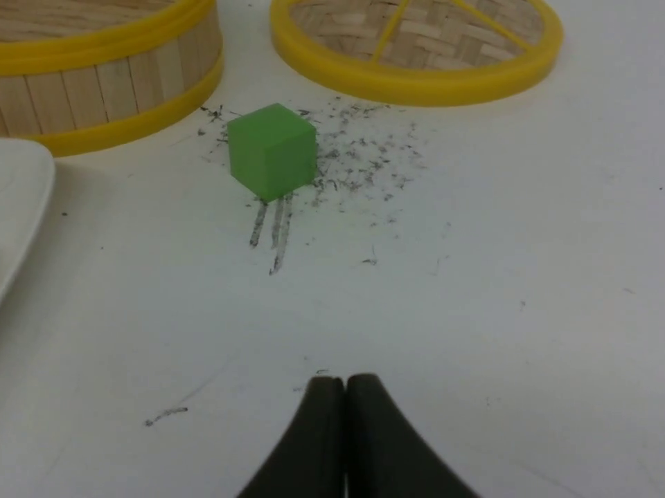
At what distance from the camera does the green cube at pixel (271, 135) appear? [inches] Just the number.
12.6
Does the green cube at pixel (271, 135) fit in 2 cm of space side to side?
no
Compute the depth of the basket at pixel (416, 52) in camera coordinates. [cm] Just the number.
42.1
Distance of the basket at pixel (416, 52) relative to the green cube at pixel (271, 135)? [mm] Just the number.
154
